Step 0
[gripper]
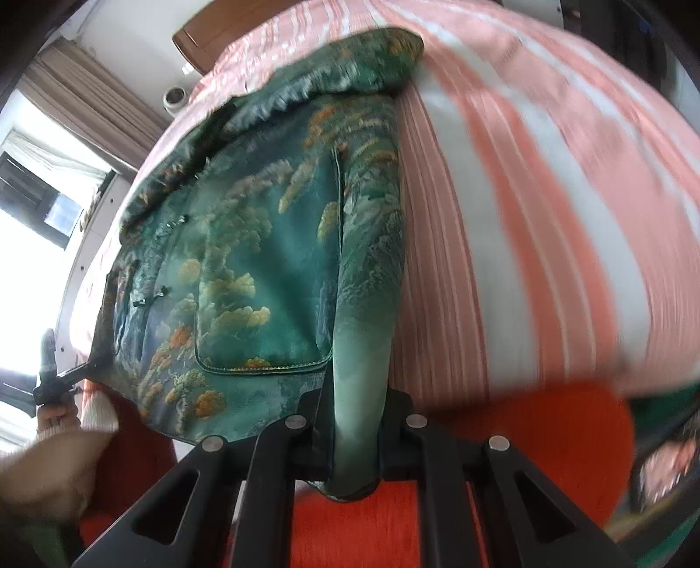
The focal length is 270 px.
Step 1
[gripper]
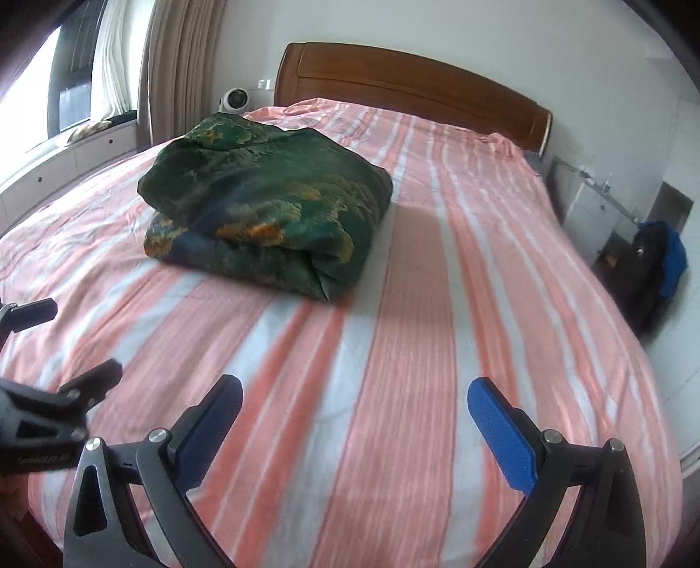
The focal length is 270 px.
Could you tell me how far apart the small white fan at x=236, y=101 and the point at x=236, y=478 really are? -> 213.4 cm
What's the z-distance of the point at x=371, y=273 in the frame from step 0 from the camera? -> 10.8 cm
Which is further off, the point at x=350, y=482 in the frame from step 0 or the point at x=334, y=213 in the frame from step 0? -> The point at x=334, y=213 in the frame from step 0
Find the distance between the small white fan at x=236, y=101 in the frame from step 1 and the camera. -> 142.0 cm
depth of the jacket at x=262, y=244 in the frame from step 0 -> 18.6 cm
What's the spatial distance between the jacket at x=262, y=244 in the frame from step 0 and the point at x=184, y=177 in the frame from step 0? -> 25.2 cm
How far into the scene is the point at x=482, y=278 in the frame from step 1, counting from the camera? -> 37.5 cm
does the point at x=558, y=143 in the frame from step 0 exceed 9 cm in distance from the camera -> Yes
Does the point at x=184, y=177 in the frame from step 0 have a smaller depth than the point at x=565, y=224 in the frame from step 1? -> Yes
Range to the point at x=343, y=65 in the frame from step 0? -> 20.5 cm
